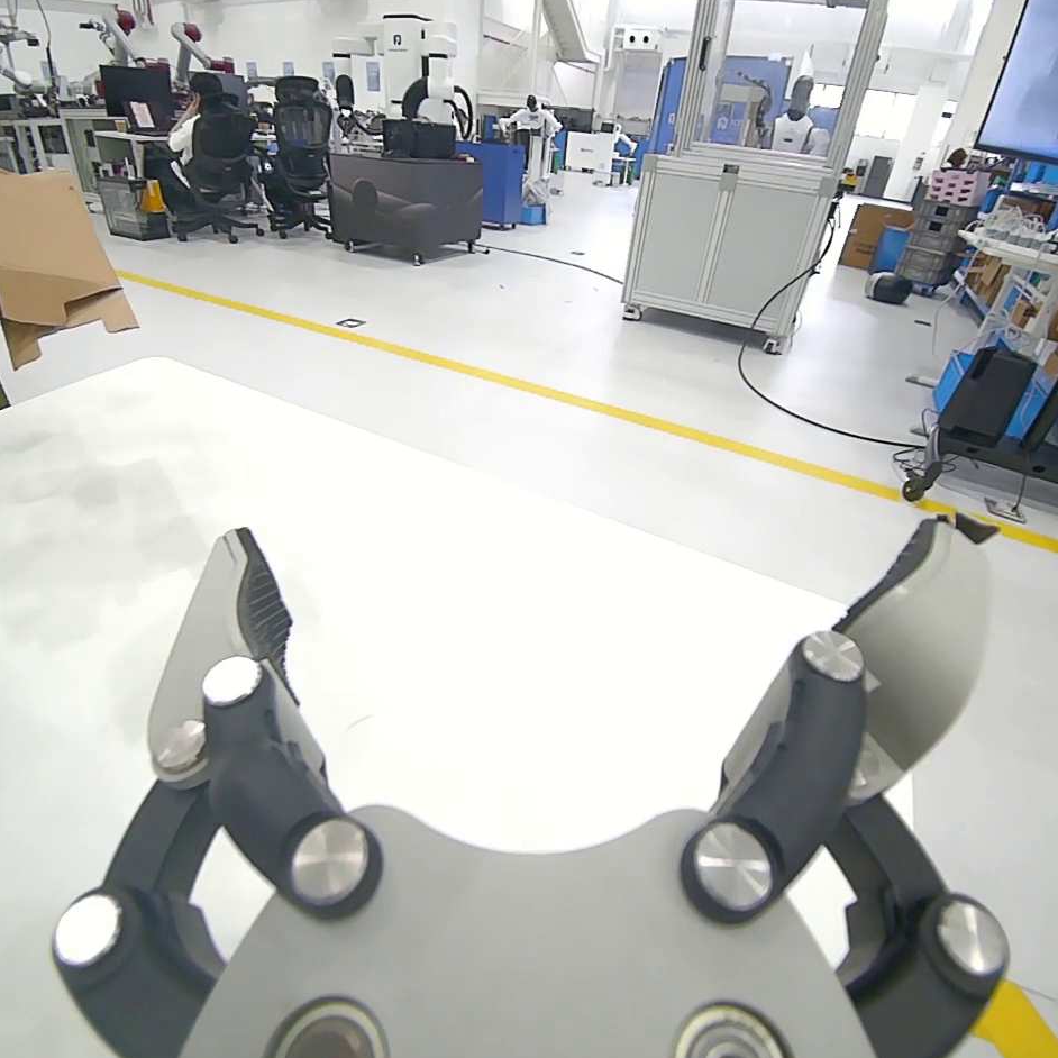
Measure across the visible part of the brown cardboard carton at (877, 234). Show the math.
Actual size ≈ 59.1 cm
Endpoints: (866, 269), (887, 206)
Apparent size = √((887 - 866)² + (269 - 206)²) = 66 px
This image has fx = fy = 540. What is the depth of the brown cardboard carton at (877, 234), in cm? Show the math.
Distance from the camera = focal length × actual size / apparent size = 540 × 59.1 / 66 = 483.5 cm
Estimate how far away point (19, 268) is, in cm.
33.7
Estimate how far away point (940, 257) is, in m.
4.69
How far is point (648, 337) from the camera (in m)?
2.98
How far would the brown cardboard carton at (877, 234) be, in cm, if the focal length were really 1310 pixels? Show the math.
Distance from the camera = focal length × actual size / apparent size = 1310 × 59.1 / 66 = 1173.0 cm
